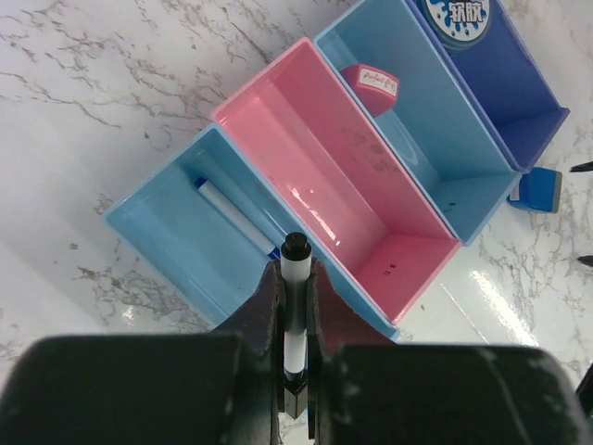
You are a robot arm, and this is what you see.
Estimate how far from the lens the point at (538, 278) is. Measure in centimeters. 38.6 cm
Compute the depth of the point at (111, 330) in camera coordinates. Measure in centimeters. 23.7 cm
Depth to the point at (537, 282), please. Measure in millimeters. 386 mm
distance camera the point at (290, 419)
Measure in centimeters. 28.4 cm
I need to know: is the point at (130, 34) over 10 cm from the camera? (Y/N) Y
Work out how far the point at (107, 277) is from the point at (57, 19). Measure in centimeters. 16.3 cm
